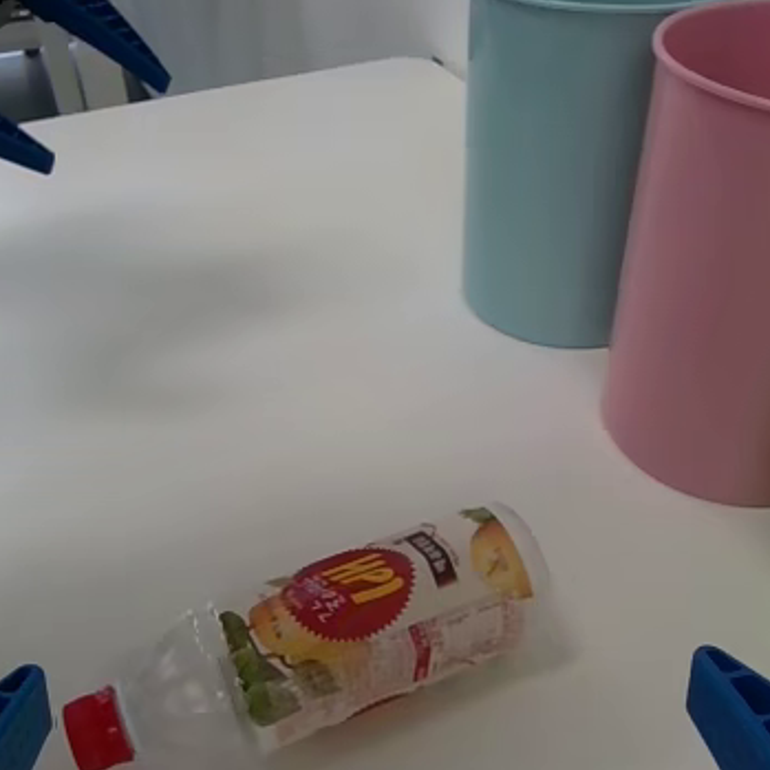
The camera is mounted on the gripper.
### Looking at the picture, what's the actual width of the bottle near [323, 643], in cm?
About 6.7 centimeters

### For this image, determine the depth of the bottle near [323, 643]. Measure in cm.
About 35.1 centimeters

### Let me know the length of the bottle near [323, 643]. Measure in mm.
About 208 millimeters

